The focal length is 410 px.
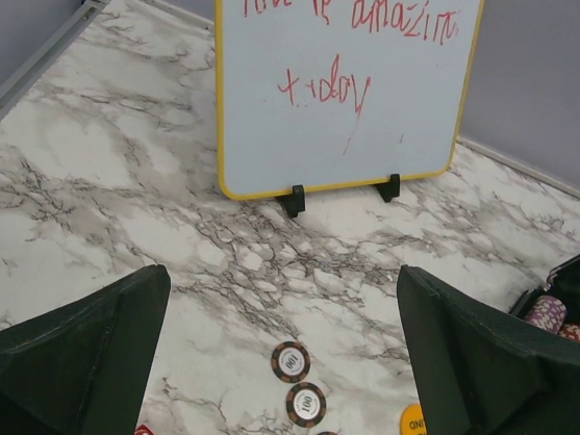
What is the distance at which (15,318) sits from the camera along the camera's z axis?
1.113 ft

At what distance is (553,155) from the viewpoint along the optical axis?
71.4cm

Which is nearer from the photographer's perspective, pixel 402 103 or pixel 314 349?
pixel 314 349

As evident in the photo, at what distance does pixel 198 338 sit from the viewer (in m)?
0.381

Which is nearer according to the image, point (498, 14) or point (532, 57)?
point (498, 14)

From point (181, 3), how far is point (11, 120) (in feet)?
1.069

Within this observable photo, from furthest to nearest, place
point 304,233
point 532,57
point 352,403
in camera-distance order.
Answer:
1. point 532,57
2. point 304,233
3. point 352,403

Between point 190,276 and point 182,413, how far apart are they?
127 millimetres

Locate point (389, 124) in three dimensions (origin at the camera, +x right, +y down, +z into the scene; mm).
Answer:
(126, -117, 511)

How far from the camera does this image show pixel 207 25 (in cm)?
63.0

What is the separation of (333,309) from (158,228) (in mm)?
205

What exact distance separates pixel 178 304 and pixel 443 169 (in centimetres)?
41.0

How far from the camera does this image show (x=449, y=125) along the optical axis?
0.559 m

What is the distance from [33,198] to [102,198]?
61 mm

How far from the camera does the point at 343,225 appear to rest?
0.512 m

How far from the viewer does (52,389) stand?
7.9cm

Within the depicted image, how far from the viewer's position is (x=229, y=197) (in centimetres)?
44.4

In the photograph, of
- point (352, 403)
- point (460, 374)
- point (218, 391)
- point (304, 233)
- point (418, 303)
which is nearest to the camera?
point (460, 374)

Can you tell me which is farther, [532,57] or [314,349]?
[532,57]

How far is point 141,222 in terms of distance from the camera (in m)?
0.422

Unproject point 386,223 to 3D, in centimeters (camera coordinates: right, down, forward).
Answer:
(12.9, 0.8, 53.9)

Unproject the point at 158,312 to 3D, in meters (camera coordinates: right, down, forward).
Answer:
(-0.045, 0.033, 0.139)

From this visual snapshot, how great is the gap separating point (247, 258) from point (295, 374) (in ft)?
0.423
